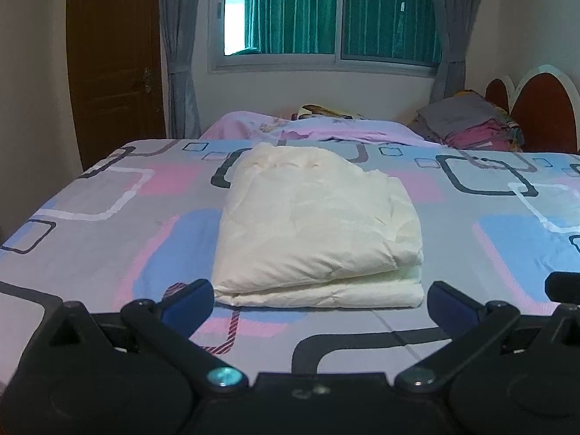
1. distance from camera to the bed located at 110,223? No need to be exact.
By my estimate, the bed located at 110,223 is 49 cm from the camera.
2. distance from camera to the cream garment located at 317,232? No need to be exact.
By my estimate, the cream garment located at 317,232 is 39 cm from the camera.
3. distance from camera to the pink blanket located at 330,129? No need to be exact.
By my estimate, the pink blanket located at 330,129 is 111 cm from the camera.
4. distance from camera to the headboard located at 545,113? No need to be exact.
By my estimate, the headboard located at 545,113 is 150 cm from the camera.
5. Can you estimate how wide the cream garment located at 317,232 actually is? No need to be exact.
The physical width of the cream garment located at 317,232 comes out to 29 cm.
